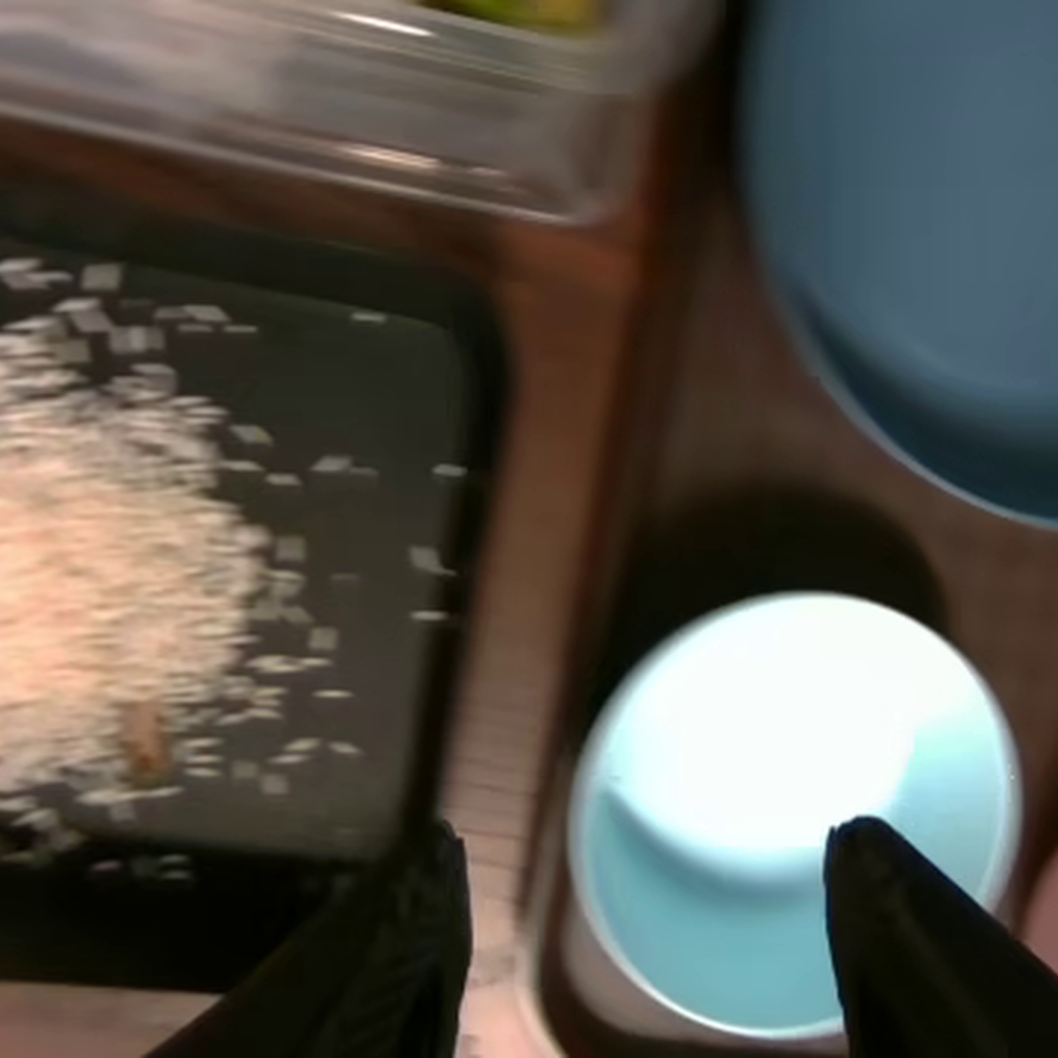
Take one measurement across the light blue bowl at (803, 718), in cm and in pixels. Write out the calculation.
True size ~ 12.3 cm
Edges: (609, 954), (962, 662)
Apparent size = sqrt((962 - 609)**2 + (954 - 662)**2) = 458 px
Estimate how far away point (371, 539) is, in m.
0.270
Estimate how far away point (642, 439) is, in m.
0.281
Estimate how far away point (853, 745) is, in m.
0.297
